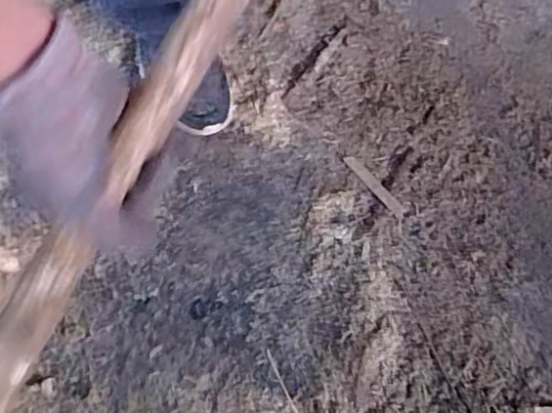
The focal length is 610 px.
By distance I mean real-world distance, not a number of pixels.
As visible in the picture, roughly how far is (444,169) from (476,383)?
0.275 metres

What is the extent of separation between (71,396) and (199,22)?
530mm

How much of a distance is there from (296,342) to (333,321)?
0.053 m

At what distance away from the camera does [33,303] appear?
15.03 inches

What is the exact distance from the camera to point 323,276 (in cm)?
77.1

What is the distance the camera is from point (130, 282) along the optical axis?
77.7 centimetres

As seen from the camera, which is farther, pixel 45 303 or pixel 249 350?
pixel 249 350

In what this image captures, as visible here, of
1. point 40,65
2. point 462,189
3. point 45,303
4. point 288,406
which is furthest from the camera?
point 462,189

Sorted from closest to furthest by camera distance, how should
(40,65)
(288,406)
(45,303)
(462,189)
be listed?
(40,65)
(45,303)
(288,406)
(462,189)

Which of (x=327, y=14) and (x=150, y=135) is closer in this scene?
(x=150, y=135)

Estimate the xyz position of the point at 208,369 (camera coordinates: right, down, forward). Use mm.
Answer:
(-83, 201, 741)

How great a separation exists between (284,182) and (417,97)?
21.4 centimetres

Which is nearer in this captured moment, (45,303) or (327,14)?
(45,303)

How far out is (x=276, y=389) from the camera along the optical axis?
2.388ft

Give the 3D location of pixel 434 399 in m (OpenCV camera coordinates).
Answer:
(0.191, 0.233, 0.720)

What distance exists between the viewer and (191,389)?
735 millimetres

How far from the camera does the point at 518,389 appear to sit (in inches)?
28.51

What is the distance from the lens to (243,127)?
2.697ft

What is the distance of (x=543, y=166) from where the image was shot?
0.794 meters

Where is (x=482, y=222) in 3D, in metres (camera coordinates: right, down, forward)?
(0.266, 0.020, 0.783)

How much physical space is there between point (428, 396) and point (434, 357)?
0.048m

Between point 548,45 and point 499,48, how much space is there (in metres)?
0.067

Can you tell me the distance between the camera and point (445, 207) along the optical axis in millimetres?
789
